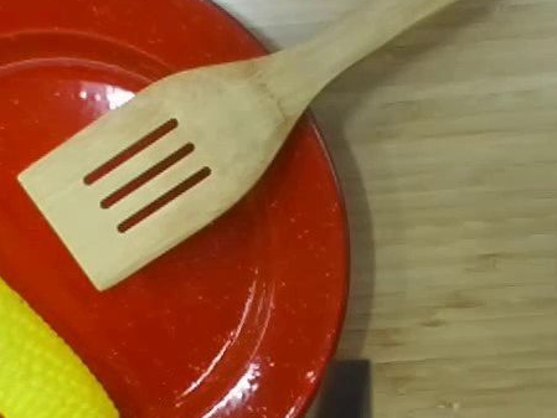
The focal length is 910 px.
**What depth does the camera see the point at (x=305, y=284) at?
A: 4.090 meters
B: 0.395 meters
C: 1.877 meters
D: 0.862 meters**
B

**Camera-to-point at (x=127, y=174) range?
A: 0.391 meters
B: 0.242 meters
C: 0.634 meters**
A

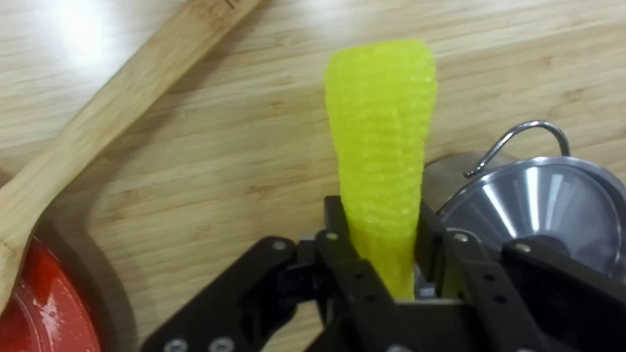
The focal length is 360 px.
**What depth does the camera see the point at (x=335, y=238) at?
A: 0.208 meters
B: 0.126 meters
C: 0.076 meters**
B

**Camera-to-point at (x=65, y=55) range?
A: 0.040 meters
B: 0.083 meters
C: 0.173 meters
D: 0.363 meters**
C

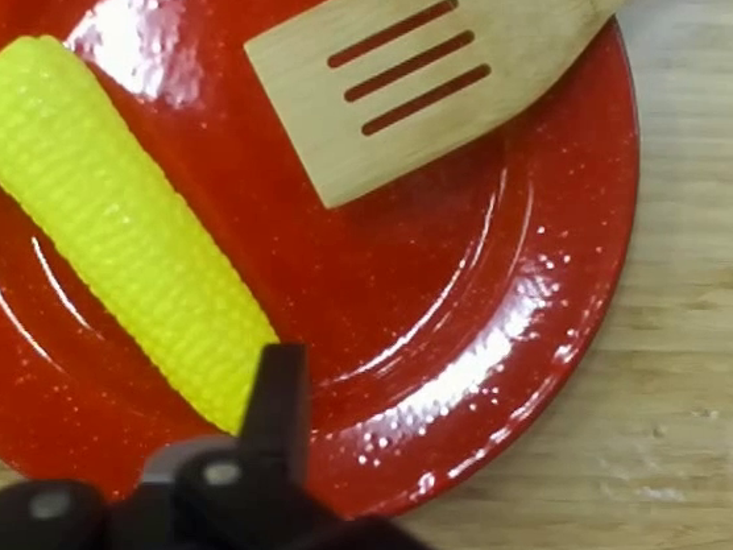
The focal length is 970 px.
**What depth does the camera see the point at (x=216, y=166) at?
A: 0.046 meters
B: 0.172 meters
C: 0.332 meters
D: 0.089 meters**
C

**Camera-to-point at (x=110, y=462) range?
A: 0.328 meters
B: 0.234 meters
C: 0.648 meters
D: 0.461 meters**
A

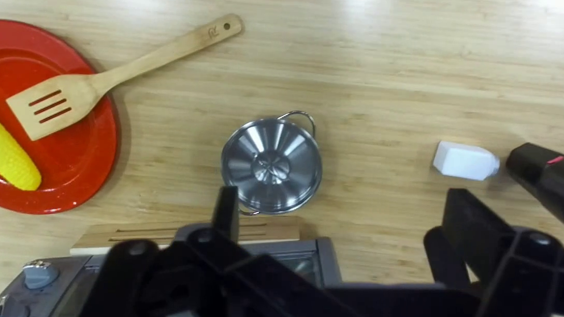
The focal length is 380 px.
**What depth does the camera see the point at (x=123, y=62) at?
A: 0.467 meters
B: 0.277 meters**
A

**Camera-to-point at (x=143, y=116) range?
A: 0.237 meters
B: 1.022 meters
C: 0.492 meters
D: 0.114 meters**
C

